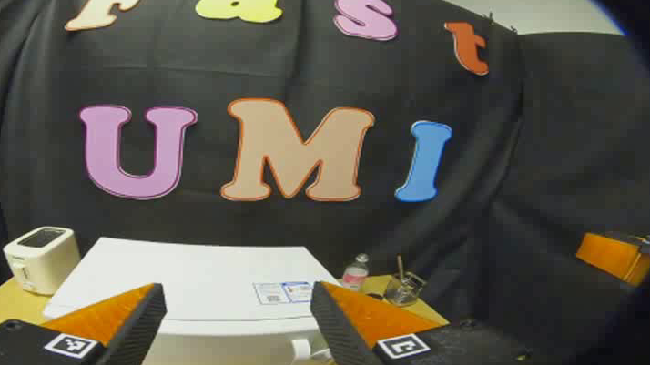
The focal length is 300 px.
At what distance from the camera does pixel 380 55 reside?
737 millimetres

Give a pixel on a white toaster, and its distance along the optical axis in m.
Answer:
(41, 259), 0.381 m

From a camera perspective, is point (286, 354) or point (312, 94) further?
point (312, 94)

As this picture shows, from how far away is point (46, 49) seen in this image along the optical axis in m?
0.449

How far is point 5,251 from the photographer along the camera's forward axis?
325 mm

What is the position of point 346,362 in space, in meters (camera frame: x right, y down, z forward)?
(0.014, 0.077, 0.092)

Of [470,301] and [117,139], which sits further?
[470,301]

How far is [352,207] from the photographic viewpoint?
759 millimetres

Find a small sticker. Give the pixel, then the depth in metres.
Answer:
[279,293], 0.419 metres

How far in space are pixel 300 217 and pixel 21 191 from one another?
2.612 ft

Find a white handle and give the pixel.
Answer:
(297, 359)

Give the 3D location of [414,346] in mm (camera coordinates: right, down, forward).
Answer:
(33, 57, 77)

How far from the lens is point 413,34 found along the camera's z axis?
2.407ft

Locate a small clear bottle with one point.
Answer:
[354,272]

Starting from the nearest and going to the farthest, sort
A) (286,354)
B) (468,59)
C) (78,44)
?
1. (286,354)
2. (78,44)
3. (468,59)

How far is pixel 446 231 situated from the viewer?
793 millimetres

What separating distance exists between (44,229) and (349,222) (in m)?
0.837

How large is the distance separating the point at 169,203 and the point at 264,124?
1.049ft

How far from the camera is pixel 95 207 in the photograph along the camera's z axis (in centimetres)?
56.8

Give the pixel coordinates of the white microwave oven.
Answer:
[195, 304]

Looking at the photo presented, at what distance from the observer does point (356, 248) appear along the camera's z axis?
0.784 meters

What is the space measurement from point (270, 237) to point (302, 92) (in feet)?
1.372
